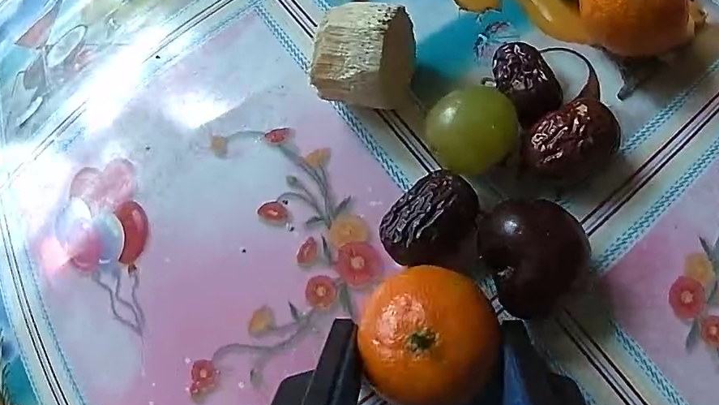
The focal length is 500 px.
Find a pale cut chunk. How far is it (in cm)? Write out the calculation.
Pixel: (363, 54)
Endpoints: (357, 108), (368, 1)
Apparent size = sqrt((368 - 357)^2 + (108 - 1)^2) = 108 px
Real size ≈ 3.1 cm
Distance from the camera = focal length * real size / apparent size = 500 * 3.1 / 108 = 14.4 cm
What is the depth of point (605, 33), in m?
0.145
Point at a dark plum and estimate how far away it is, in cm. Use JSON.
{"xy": [536, 255], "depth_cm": 11.7}
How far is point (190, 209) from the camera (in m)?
0.146
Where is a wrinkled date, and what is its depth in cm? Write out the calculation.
Pixel: (430, 218)
Endpoints: (393, 258), (468, 183)
Apparent size = sqrt((468 - 393)^2 + (258 - 183)^2) = 106 px
Real size ≈ 2.8 cm
Distance from the camera = focal length * real size / apparent size = 500 * 2.8 / 106 = 13.2 cm
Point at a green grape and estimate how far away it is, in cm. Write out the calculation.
Pixel: (472, 129)
Endpoints: (434, 156), (511, 102)
Apparent size = sqrt((511 - 434)^2 + (156 - 102)^2) = 94 px
Real size ≈ 2.6 cm
Distance from the camera = focal length * real size / apparent size = 500 * 2.6 / 94 = 13.8 cm
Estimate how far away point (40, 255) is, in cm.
14.2
